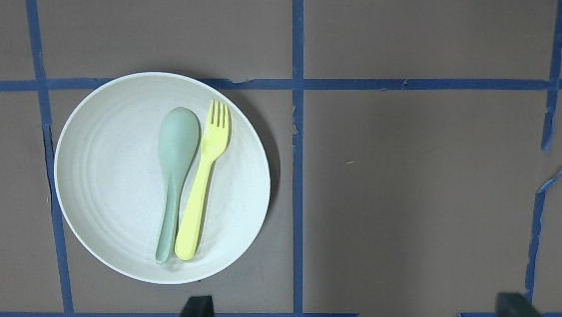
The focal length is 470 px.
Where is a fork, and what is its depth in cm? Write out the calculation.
Position in the image: (204, 195)
Edges: (183, 260), (224, 104)
Apparent span = √((224 - 183)² + (260 - 104)²) = 161 px
Real span ≈ 15.5 cm
Depth = focal length · real span / apparent span = 470 · 15.5 / 161 = 45.2 cm
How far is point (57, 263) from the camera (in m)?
0.473
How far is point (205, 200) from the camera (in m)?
0.456
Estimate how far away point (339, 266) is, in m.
0.474
